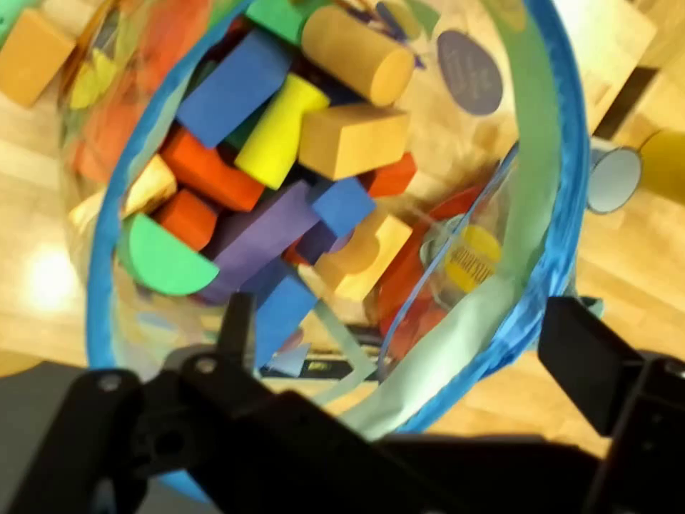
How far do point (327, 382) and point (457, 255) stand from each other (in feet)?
0.667

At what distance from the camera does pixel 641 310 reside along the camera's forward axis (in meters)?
0.865

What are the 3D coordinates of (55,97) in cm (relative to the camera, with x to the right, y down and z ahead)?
(-24.3, -13.5, 42.8)

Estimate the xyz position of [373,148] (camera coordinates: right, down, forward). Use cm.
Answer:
(2.2, -7.7, 37.4)

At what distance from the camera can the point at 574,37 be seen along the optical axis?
59.7 cm

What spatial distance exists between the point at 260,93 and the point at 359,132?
7.3cm

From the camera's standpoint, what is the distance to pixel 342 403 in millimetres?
407

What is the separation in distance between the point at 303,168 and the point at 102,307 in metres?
0.238

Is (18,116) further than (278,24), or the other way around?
(18,116)

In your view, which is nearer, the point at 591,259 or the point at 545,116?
the point at 545,116

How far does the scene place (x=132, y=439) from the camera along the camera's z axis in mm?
100

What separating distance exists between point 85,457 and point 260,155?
0.307m

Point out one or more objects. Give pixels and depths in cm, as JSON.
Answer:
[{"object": "bag", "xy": [570, 141], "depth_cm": 24.0}, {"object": "yellow block", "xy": [284, 133], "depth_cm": 36.9}]

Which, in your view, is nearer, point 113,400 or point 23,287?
point 113,400

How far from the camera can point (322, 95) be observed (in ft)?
1.198

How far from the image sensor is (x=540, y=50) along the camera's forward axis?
22.7cm

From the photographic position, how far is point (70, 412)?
0.094 meters

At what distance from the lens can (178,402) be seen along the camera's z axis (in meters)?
0.108
